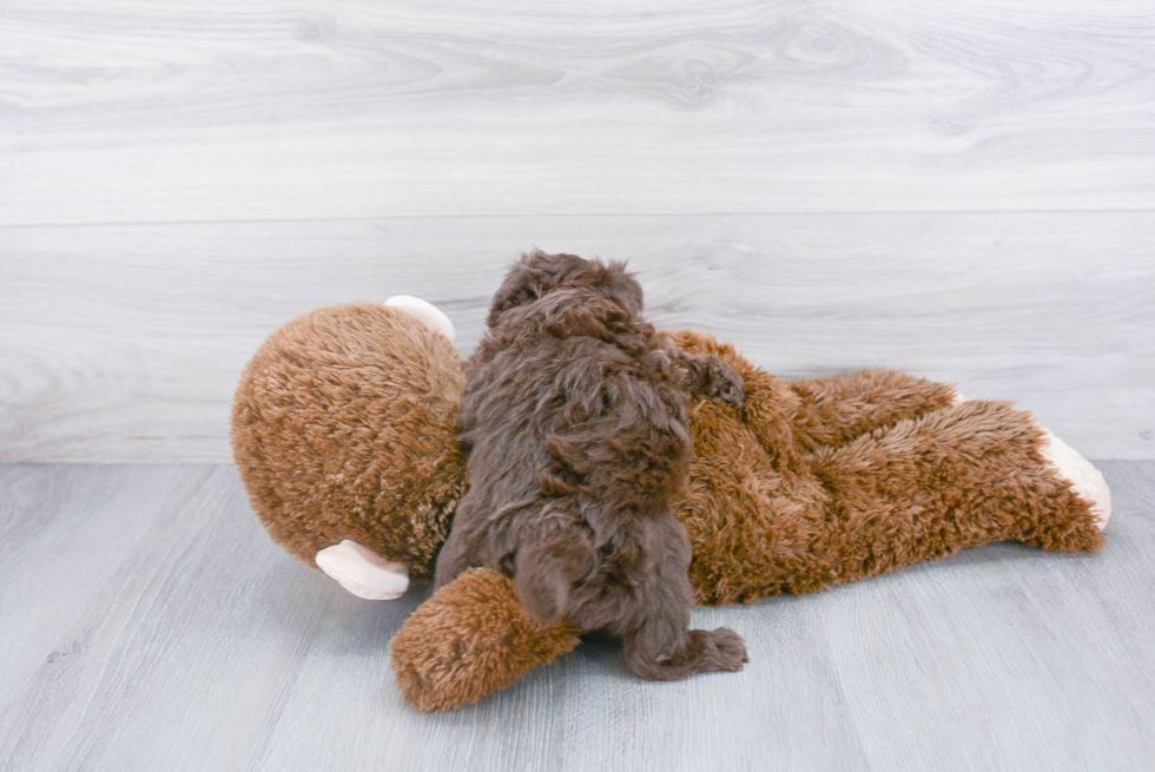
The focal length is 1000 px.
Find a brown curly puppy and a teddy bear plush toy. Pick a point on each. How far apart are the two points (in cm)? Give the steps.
Brown curly puppy: at (588, 463), depth ≈ 63.3 cm
Teddy bear plush toy: at (739, 496), depth ≈ 73.5 cm
Difference in the image plane ≈ 11.7 cm
Depth difference = 73.5 − 63.3 = 10.2 cm
Total distance = √(difference in the image plane² + depth difference²) = √(11.7² + 10.2²) = 15.5 cm
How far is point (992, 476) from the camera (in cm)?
77.1
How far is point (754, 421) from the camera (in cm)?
76.8
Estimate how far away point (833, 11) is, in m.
0.79
